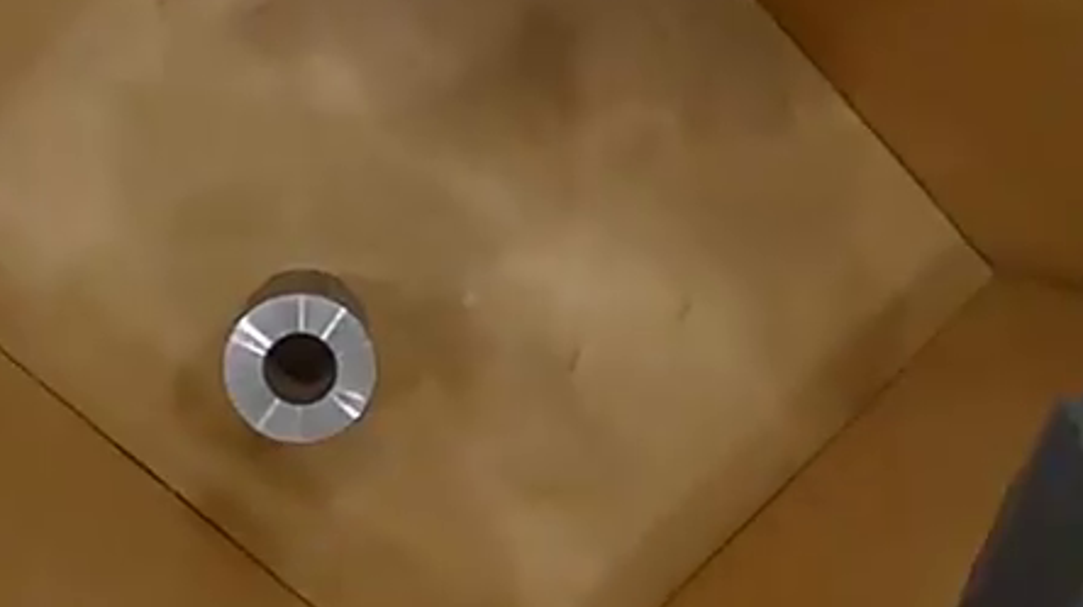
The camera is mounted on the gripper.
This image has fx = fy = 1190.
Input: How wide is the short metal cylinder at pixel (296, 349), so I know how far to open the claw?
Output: 3.8 centimetres
